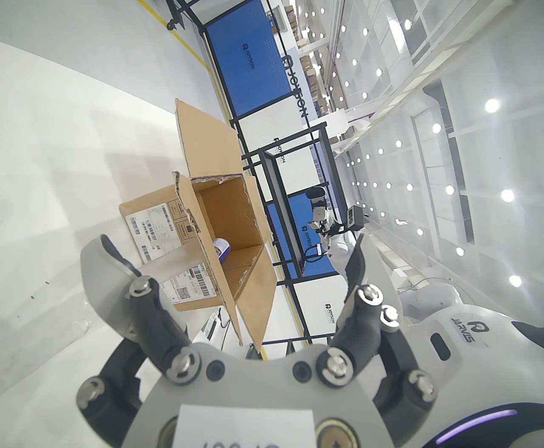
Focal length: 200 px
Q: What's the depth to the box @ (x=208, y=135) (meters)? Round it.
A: 0.40 m
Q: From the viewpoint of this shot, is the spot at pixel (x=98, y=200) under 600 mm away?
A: yes
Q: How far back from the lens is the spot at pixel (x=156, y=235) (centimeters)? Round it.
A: 37 cm
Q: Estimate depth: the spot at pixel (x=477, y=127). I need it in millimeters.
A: 2988 mm
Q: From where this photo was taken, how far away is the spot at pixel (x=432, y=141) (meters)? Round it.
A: 3.92 m
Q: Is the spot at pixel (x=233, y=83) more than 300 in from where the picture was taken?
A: no
